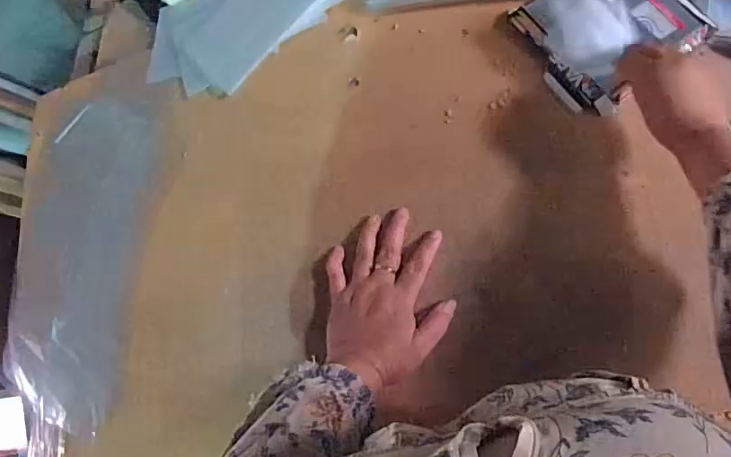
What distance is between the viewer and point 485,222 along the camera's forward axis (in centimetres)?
50.3

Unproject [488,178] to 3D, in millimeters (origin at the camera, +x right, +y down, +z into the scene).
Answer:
(115, -47, 510)

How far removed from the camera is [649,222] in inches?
17.73

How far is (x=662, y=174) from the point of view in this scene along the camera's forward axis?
456 mm

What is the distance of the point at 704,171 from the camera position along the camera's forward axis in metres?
0.37

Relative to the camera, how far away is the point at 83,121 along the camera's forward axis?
0.67m

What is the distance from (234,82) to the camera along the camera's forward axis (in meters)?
0.61

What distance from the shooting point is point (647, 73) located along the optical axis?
40.6 cm

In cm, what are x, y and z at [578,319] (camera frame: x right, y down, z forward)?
(18.7, 8.1, 46.1)

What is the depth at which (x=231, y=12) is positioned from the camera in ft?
2.06

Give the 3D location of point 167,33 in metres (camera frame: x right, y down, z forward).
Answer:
(-0.271, -0.248, 0.660)

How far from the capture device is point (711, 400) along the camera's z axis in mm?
397
